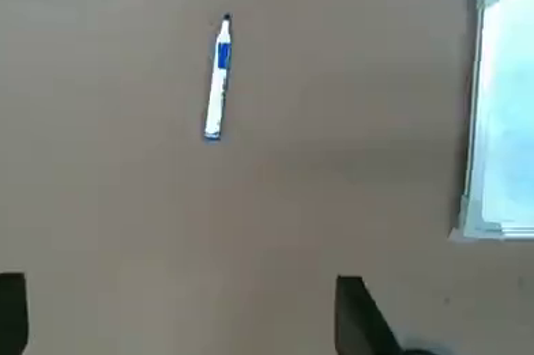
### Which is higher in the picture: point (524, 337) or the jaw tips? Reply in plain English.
The jaw tips are higher in the picture.

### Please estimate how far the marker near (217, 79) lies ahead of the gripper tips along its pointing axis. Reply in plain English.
Looking down the gripper's axis, the fingertips are behind the marker near (217, 79) by 42.7 cm.

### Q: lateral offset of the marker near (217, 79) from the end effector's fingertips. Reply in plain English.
Centering the tool tip on the marker near (217, 79) calls for a sideways translation of 0.7 cm right.

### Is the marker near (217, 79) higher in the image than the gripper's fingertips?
Yes.

